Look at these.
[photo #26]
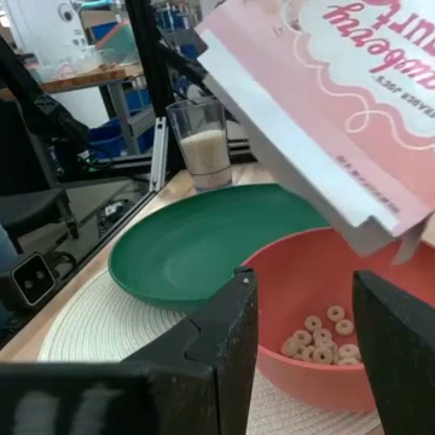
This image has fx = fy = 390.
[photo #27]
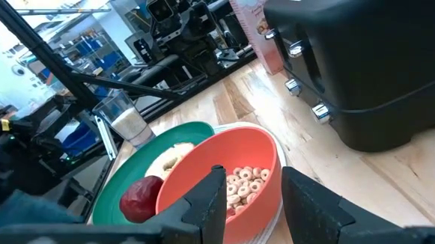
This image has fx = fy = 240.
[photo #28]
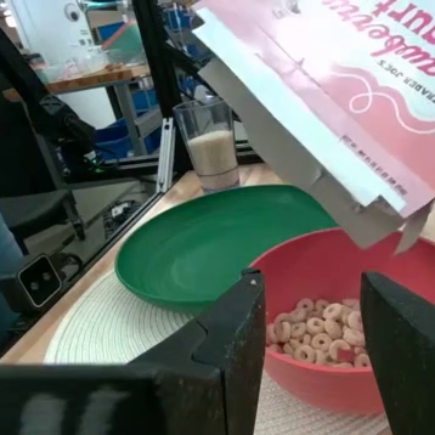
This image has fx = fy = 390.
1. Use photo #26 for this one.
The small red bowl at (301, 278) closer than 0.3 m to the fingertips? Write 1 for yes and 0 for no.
1
